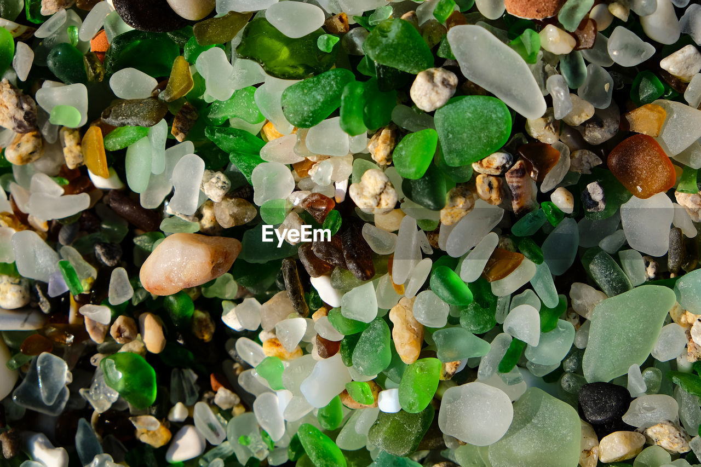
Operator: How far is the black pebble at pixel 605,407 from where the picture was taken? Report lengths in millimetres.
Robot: It's roughly 139 millimetres from the lens.
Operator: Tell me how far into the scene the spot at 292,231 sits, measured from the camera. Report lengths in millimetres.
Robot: Approximately 145 millimetres.
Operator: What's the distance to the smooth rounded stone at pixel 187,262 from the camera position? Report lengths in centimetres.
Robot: Estimated at 14.8 centimetres.
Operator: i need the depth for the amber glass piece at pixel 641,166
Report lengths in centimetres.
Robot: Somewhere near 13.2 centimetres.
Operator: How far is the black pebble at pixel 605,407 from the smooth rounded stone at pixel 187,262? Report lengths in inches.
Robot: 3.3 inches or so.
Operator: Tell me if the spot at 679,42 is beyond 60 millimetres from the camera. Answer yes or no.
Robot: yes
